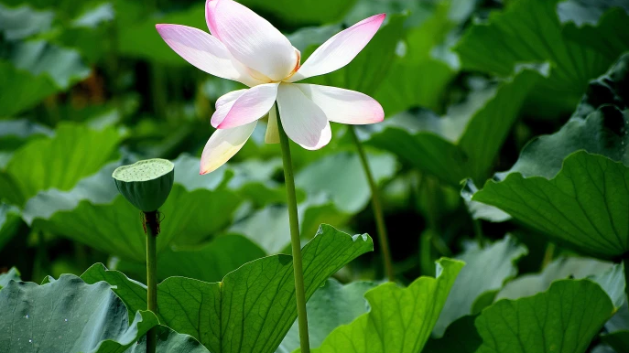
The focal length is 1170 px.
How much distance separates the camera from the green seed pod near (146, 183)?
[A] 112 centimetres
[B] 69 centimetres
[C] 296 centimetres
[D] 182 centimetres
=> [A]
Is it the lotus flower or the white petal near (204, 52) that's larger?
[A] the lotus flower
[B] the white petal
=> [A]
